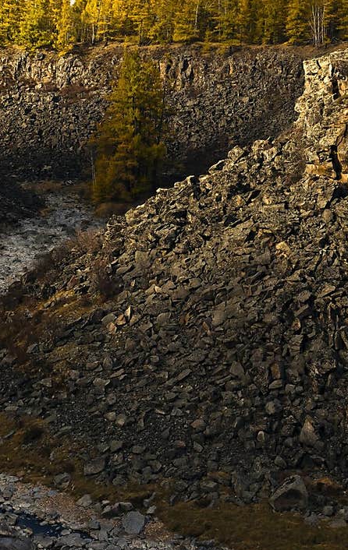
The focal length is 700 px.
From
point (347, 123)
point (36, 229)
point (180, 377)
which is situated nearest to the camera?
point (180, 377)

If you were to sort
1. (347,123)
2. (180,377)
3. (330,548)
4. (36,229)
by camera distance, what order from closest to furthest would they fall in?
(330,548) < (180,377) < (347,123) < (36,229)

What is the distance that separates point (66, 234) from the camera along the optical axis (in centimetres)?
6499

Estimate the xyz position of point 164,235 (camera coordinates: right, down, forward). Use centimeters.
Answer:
(-55, -225, 3930)

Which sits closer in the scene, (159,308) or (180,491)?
(180,491)

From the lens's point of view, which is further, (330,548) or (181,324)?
(181,324)

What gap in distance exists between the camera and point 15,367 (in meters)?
34.8

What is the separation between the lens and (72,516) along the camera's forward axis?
82.3 feet

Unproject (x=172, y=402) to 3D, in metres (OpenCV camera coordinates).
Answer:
(-0.04, 5.11, 28.89)

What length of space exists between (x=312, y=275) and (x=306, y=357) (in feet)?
14.1

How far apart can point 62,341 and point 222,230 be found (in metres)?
10.2

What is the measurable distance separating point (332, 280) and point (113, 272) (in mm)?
13482

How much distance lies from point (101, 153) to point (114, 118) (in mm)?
3729

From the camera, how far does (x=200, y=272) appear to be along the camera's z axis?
34.7m

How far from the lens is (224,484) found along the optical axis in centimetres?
2571

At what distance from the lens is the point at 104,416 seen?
2947 centimetres

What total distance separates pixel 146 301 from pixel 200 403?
299 inches

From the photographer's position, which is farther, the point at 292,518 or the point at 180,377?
the point at 180,377

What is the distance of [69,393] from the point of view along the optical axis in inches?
1238

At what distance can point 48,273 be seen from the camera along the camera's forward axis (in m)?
43.8

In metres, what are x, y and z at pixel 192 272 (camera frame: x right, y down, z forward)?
(0.92, -0.17, 34.97)

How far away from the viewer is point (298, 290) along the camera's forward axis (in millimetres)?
30553

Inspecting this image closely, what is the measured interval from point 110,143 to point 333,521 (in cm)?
5231
